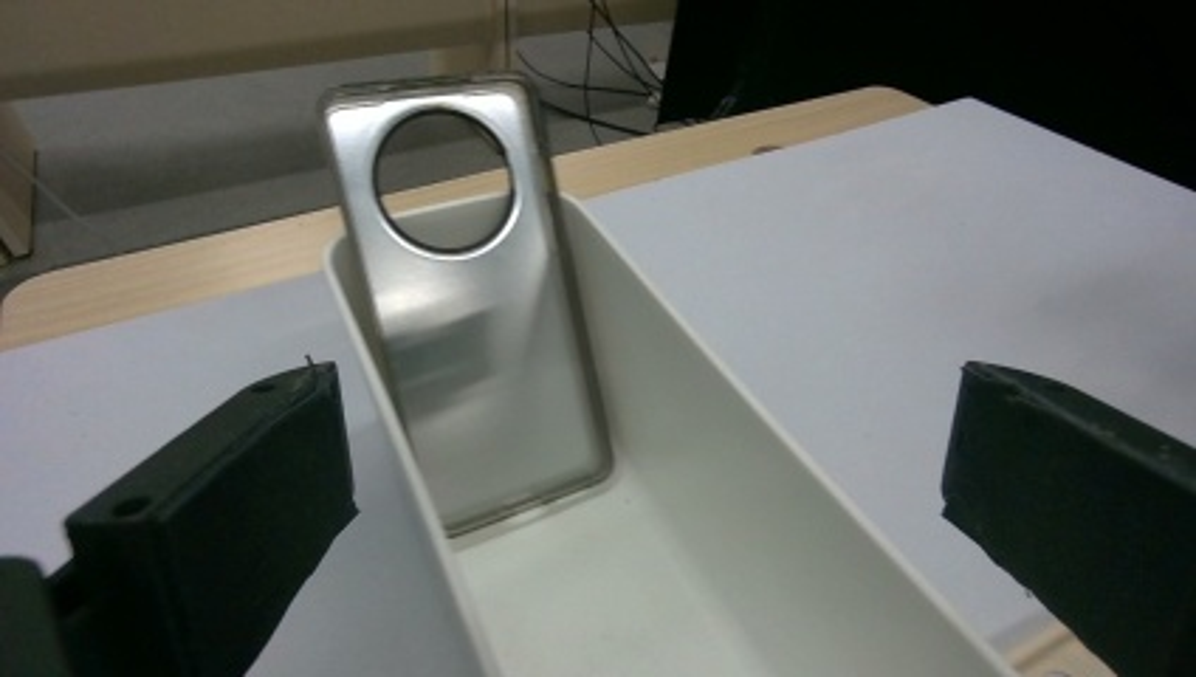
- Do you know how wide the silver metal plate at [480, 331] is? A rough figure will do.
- 0.07m
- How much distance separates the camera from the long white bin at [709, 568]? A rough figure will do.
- 0.22m
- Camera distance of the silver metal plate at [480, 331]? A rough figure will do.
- 0.23m
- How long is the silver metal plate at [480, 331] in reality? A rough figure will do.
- 0.16m
